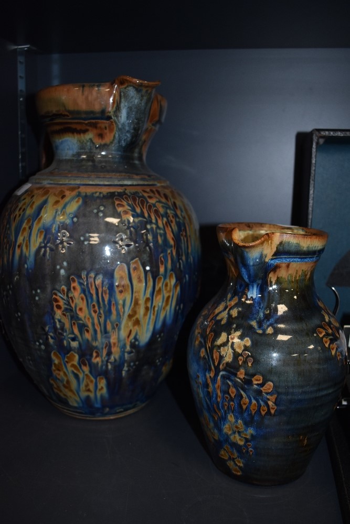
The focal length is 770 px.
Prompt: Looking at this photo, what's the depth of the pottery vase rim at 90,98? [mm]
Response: 780 mm

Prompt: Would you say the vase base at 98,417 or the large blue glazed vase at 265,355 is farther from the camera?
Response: The vase base

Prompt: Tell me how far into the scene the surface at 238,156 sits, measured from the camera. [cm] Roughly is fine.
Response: 97 cm

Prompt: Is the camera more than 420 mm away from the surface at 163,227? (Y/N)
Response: Y

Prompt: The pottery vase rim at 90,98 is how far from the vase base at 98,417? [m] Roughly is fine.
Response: 0.35 m

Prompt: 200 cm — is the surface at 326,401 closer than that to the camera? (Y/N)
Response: Y

